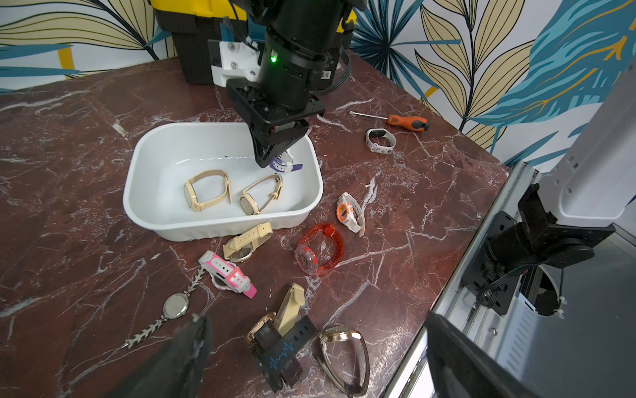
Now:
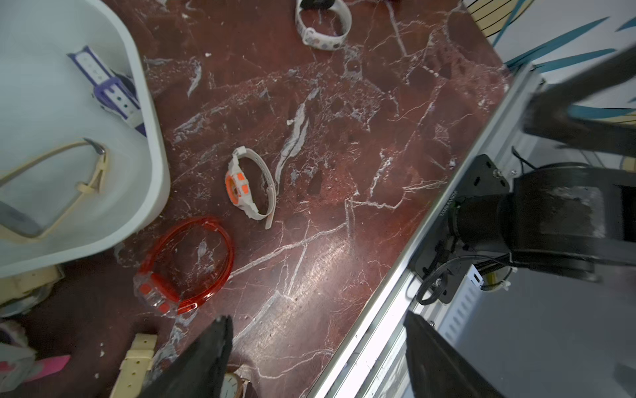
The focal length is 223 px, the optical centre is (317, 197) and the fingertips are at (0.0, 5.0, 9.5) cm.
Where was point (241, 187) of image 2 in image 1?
[349, 208]
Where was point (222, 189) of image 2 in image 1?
[334, 215]
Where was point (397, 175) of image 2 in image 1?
[439, 219]
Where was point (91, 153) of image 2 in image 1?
[274, 182]
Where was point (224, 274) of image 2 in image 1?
[335, 263]
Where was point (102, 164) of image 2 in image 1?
[279, 187]
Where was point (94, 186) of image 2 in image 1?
[276, 197]
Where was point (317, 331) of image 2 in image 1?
[398, 316]
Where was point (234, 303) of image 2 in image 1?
[341, 282]
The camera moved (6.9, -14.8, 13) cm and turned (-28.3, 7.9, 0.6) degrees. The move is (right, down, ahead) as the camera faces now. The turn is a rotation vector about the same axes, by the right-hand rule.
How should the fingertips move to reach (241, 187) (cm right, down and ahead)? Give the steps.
Match in image 1: (349, 208)
Lens distortion: small
Without the rotation = (349, 208) rotated by (28.3, -7.9, -0.6) degrees = (319, 91)
Parallax in y = 91 - 187 = -96 px
Pixels from centre = 91 - 197 = -106 px
Depth = (focal length * move down - pixels from centre * move ahead) / parallax = (223 * (-14.8) - (-106) * 13) / (-96) = (-3300.4 - (-1378)) / (-96) = -1922.4 / (-96) = 20.0 cm
Right of the camera = (x - centre x) * depth / focal length = (241 - 317) * 20.0 / 223 = -6.8 cm
Down from the camera = (y - centre y) * depth / focal length = (187 - 197) * 20.0 / 223 = -0.9 cm
From the fingertips = (right, down, depth) - fingertips = (-6.8, -0.9, 20.0) - (0.0, 5.0, 9.5) = (-6.8, -5.9, 10.5) cm
Between the fingers? no
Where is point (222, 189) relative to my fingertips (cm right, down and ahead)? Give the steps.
Match in image 1: (334, 215)
Lens distortion: small
Without the rotation = (334, 215) rotated by (28.3, -7.9, -0.6) degrees = (302, 99)
Parallax in y = 99 - 189 = -90 px
Pixels from centre = 99 - 197 = -98 px
Depth = (focal length * move down - pixels from centre * move ahead) / parallax = (223 * (-14.8) - (-98) * 13) / (-90) = (-3300.4 - (-1274)) / (-90) = -2026.4 / (-90) = 22.5 cm
Right of the camera = (x - centre x) * depth / focal length = (222 - 317) * 22.5 / 223 = -9.6 cm
Down from the camera = (y - centre y) * depth / focal length = (189 - 197) * 22.5 / 223 = -0.8 cm
From the fingertips = (right, down, depth) - fingertips = (-9.6, -0.8, 22.5) - (0.0, 5.0, 9.5) = (-9.6, -5.8, 13.0) cm
Between the fingers? no
